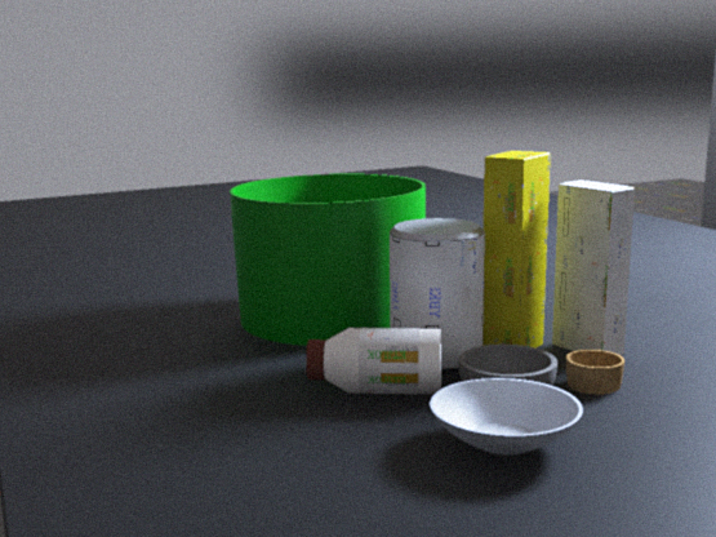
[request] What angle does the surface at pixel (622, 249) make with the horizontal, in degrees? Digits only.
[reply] 90
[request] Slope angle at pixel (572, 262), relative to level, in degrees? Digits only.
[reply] 90
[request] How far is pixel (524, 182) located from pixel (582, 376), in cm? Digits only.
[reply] 15.4
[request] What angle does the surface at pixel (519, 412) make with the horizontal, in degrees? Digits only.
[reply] 36
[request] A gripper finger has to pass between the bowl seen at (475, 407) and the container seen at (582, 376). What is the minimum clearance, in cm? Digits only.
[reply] 6.2
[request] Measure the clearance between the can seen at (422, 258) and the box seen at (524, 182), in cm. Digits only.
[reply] 0.5
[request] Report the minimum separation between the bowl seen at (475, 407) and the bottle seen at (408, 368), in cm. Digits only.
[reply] 2.8
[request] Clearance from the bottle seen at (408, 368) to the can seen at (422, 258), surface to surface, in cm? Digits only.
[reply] 1.4
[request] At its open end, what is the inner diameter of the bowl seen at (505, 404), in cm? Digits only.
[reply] 9.1
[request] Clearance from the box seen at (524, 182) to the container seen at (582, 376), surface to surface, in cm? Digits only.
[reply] 5.5
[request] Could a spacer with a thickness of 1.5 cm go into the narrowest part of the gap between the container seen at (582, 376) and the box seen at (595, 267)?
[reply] yes
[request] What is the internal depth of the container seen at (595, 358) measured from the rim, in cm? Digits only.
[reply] 1.9
